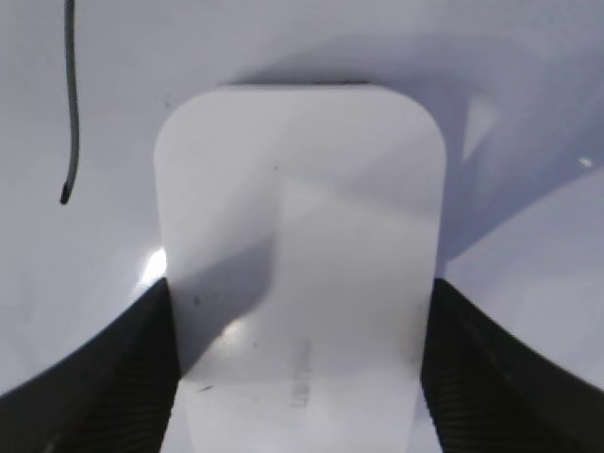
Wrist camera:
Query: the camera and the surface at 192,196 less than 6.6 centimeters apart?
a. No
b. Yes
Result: a. No
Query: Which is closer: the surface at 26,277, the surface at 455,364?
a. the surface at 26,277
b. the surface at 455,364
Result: b. the surface at 455,364
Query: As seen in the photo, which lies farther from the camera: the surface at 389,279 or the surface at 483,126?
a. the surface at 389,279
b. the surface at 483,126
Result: b. the surface at 483,126
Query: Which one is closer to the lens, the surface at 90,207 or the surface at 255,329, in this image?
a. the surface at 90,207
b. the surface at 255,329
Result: b. the surface at 255,329
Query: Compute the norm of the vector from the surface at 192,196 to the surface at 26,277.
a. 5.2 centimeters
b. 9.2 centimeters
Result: b. 9.2 centimeters
